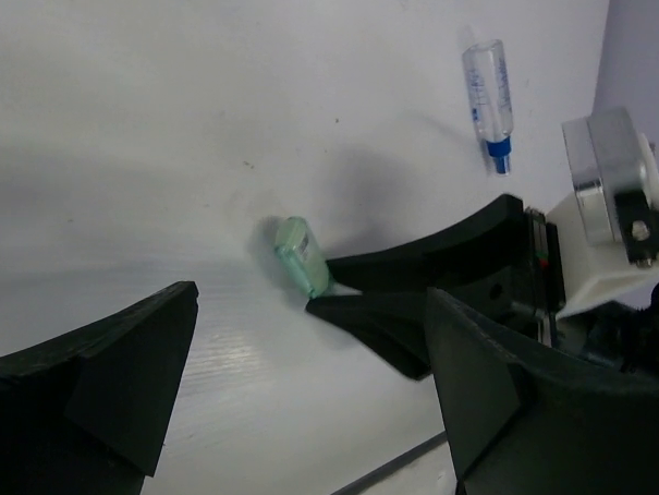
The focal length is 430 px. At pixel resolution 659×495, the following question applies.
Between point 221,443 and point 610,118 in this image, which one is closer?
point 610,118

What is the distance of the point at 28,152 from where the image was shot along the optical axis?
164mm

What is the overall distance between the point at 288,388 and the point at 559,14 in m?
0.57

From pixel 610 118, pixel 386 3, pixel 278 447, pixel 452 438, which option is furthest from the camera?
pixel 386 3

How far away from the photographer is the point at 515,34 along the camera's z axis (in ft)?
1.51

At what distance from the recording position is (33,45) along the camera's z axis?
0.526ft

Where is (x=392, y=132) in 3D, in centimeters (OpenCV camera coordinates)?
(4.8, -8.8, 32.8)

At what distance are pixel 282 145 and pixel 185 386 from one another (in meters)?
0.15

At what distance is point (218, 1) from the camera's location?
0.21 meters

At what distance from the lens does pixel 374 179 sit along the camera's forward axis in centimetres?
31.9

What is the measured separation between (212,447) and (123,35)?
218 millimetres

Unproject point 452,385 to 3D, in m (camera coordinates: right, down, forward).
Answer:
(0.033, 0.037, 0.115)

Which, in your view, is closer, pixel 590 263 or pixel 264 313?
pixel 590 263

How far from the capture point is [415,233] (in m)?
0.37

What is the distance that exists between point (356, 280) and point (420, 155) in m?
0.15

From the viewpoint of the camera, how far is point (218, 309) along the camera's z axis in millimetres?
236

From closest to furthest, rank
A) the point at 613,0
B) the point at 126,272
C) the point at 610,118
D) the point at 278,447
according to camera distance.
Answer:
the point at 610,118, the point at 126,272, the point at 278,447, the point at 613,0

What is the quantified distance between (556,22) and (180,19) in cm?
52.8

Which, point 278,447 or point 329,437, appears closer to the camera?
point 278,447

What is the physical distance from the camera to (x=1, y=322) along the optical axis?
0.17m

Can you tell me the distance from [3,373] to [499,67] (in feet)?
1.39

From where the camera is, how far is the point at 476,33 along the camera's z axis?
40.0 centimetres

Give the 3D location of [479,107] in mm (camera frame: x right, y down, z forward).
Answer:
(143, -134, 407)
